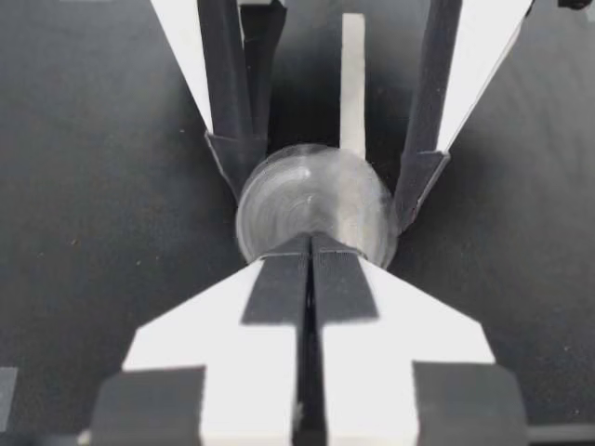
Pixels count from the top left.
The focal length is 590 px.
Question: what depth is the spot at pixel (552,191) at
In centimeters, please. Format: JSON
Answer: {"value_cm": 20.0}

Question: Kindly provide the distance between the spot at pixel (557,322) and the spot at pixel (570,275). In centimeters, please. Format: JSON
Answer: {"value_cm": 1.7}

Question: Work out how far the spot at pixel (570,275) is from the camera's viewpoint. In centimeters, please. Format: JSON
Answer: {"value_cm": 18.6}

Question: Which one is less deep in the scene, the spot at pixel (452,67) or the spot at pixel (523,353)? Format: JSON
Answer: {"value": "spot at pixel (452,67)"}

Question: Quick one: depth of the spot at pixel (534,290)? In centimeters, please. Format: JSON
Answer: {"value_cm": 18.4}

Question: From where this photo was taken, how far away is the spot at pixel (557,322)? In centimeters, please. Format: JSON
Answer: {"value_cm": 17.9}

